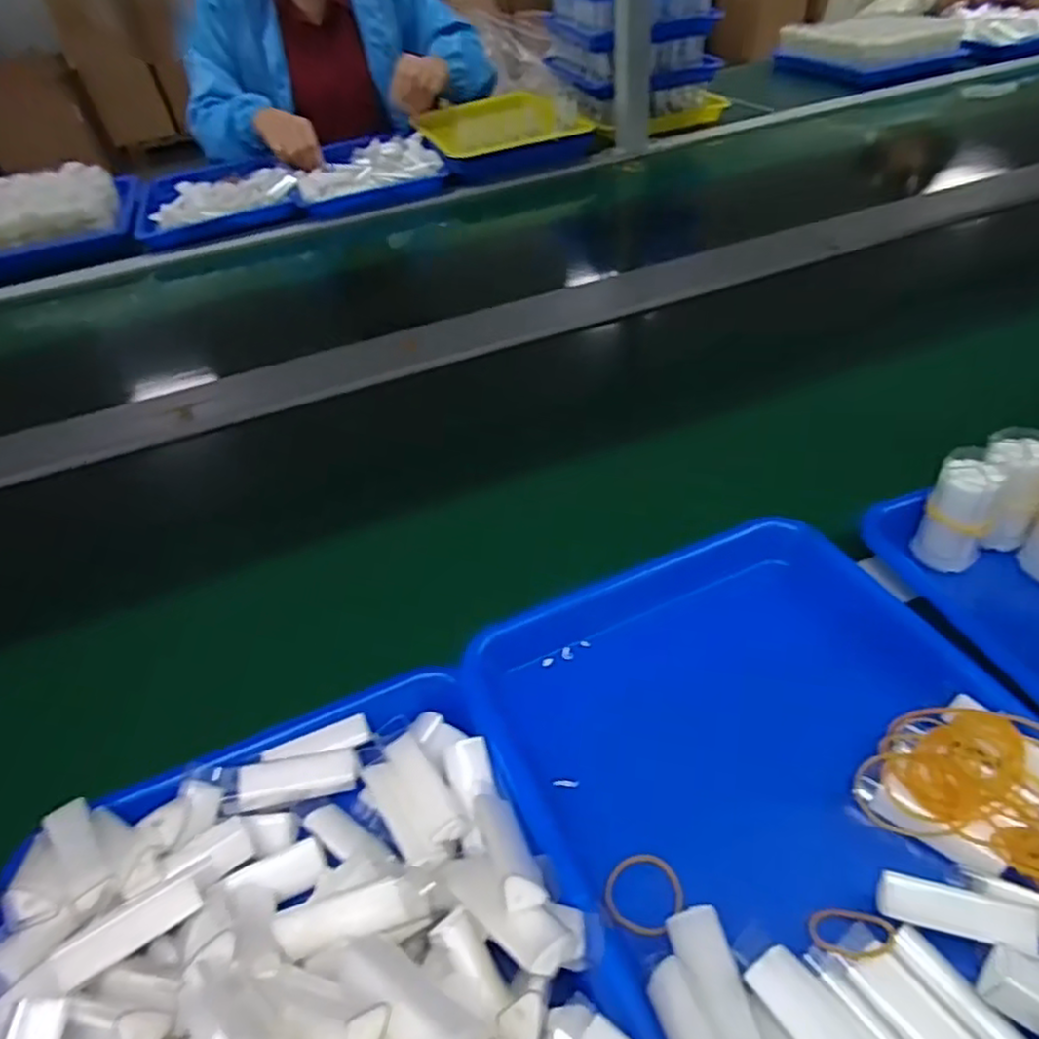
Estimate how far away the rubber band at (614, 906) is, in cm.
31.4
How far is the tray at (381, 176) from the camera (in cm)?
116.4
